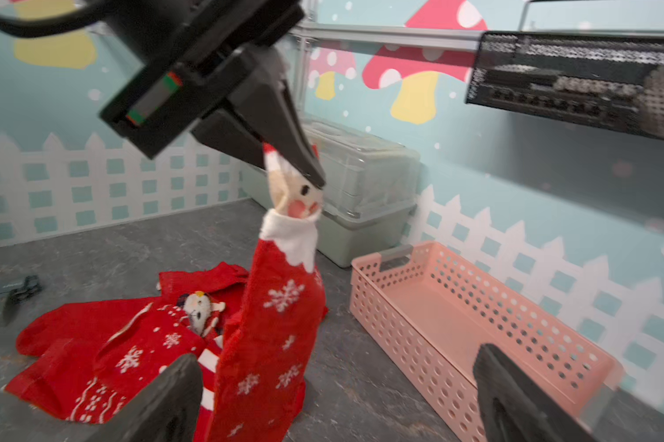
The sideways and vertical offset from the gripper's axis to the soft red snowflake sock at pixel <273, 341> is 0.033 m left and 0.047 m down.
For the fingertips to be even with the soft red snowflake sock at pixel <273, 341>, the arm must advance 0.054 m.
